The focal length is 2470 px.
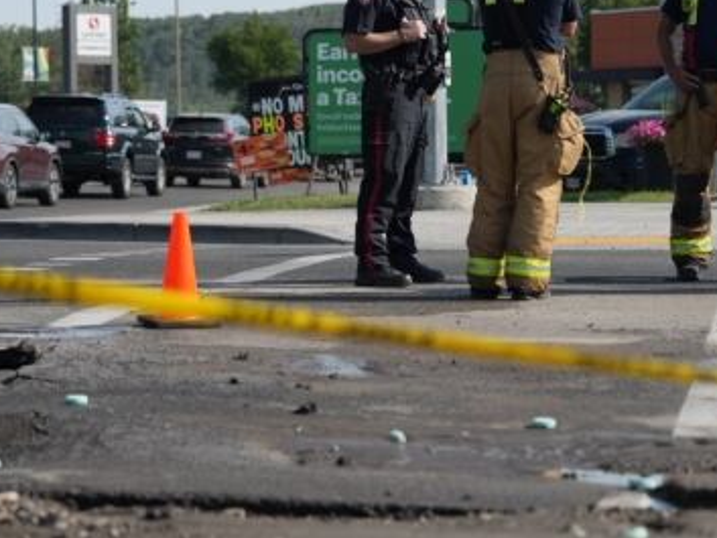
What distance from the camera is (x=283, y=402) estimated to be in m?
8.41

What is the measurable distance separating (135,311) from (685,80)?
3297 millimetres

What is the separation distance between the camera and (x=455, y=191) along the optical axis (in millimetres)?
23537

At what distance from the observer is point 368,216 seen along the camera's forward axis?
1310 cm

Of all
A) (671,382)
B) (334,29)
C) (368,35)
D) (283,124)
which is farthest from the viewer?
(283,124)

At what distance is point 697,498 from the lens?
255 inches

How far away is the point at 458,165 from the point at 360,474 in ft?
76.4

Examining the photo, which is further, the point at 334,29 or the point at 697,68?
the point at 334,29

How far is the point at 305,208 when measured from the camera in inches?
986

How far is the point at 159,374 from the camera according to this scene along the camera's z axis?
923cm

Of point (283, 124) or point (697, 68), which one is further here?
point (283, 124)

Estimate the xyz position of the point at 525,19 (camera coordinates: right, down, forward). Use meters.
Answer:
(0.82, -1.23, 12.19)

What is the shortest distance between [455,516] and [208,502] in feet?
2.12

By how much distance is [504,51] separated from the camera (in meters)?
12.3

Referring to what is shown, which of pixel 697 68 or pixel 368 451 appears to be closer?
pixel 368 451

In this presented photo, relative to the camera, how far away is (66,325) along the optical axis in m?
11.1

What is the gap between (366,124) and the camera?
13.0 metres

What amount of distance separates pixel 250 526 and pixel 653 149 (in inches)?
872

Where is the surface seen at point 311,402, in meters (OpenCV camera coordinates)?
(-0.16, 0.45, 8.37)

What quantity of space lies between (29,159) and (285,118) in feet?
13.5

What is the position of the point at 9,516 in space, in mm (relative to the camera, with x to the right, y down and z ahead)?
(-874, 620, 6164)

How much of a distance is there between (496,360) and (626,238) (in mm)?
8579

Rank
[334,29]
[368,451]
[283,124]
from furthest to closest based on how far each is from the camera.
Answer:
[283,124] → [334,29] → [368,451]
